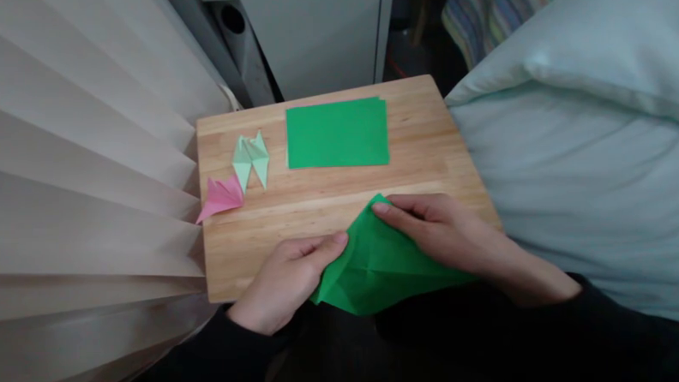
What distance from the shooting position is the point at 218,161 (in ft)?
1.409

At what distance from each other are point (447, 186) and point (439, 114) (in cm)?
15.2

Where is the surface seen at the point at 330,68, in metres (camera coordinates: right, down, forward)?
(-0.025, -0.371, 0.686)

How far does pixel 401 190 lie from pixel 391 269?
16.9cm

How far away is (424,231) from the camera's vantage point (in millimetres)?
216

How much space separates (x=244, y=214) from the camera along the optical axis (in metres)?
0.386

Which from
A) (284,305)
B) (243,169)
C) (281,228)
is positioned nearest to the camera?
(284,305)

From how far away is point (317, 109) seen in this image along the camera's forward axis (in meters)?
0.462

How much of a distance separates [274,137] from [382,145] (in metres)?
0.169

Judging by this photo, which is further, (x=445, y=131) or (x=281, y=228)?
(x=445, y=131)

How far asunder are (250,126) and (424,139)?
27.7cm

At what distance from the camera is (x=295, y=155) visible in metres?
0.427

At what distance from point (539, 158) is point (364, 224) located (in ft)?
0.842

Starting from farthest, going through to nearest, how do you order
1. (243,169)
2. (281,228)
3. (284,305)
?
(243,169) → (281,228) → (284,305)

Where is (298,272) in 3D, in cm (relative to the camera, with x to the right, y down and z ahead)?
(-3.3, 8.5, 20.2)

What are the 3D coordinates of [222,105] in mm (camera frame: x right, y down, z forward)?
(-255, -242, 604)

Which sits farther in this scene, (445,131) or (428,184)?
(445,131)

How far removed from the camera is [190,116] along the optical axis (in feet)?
1.576

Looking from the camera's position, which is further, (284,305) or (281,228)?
(281,228)

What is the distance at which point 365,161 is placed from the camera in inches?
16.36

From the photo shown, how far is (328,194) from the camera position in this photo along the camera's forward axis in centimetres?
39.2

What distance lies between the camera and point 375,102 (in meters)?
0.464

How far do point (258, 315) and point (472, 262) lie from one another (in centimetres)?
16.3
